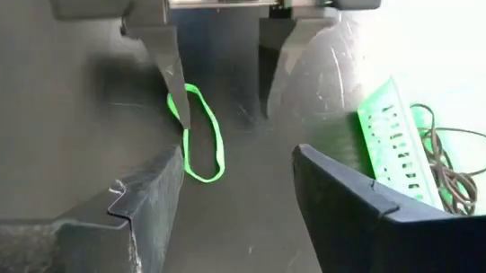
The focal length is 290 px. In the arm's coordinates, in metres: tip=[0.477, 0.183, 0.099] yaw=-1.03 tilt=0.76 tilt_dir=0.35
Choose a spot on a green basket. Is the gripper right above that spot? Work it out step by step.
Green basket: at (463, 101)
Going straight down, the gripper lands at: (206, 191)
Error right in the picture ≈ 0.213 m
Error up in the picture ≈ 0.077 m
Picture right, in the arm's axes = (cos(yaw), sin(yaw)) = (cos(-1.03), sin(-1.03)) = (0.515, -0.857)
Picture up, in the arm's axes = (-sin(yaw), cos(yaw)) = (0.857, 0.515)
Move = error right × picture right + error up × picture up = 0.213 × (0.515, -0.857) + 0.077 × (0.857, 0.515) = (0.176, -0.143) m
Goal = tip + move = (0.477, 0.183) + (0.176, -0.143) = (0.653, 0.040) m
Length of the move = √(0.176² + (-0.143)²) = 0.227 m
Lined up (within 0.02 m)? 0.227 ≥ 0.02, so no
